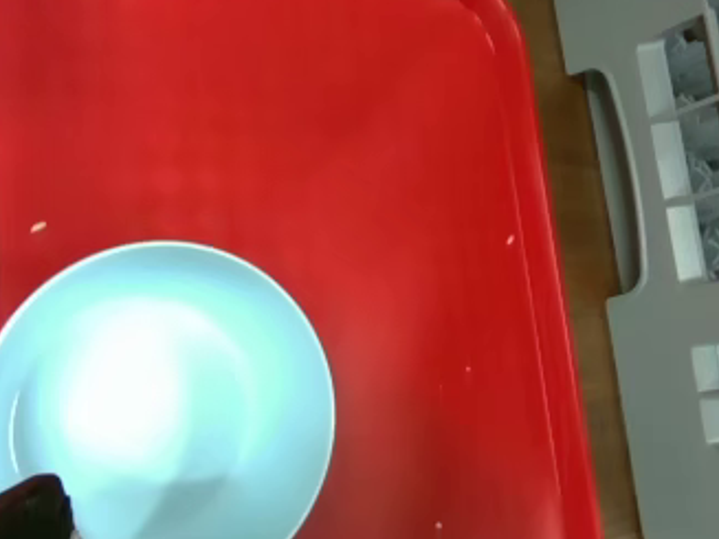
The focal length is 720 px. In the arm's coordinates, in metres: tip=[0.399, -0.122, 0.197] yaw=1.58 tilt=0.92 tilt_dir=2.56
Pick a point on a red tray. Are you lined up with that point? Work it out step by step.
Red tray: at (236, 78)
Going straight down, the gripper lands at: (82, 472)
Error right in the image ≈ 0.044 m
Error up in the image ≈ 0.173 m
Image right, in the arm's axes = (cos(yaw), sin(yaw)) = (cos(1.58), sin(1.58)) = (-0.009, 1.000)
Image up, in the arm's axes = (-sin(yaw), cos(yaw)) = (-1.000, -0.009)
Move = error right × image right + error up × image up = 0.044 × (-0.009, 1.000) + 0.173 × (-1.000, -0.009) = (-0.173, 0.042) m
Goal = tip + move = (0.399, -0.122) + (-0.173, 0.042) = (0.226, -0.080) m
Distance to move = √((-0.173)² + 0.042²) = 0.178 m
Lined up (within 0.02 m)? 0.178 ≥ 0.02, so no
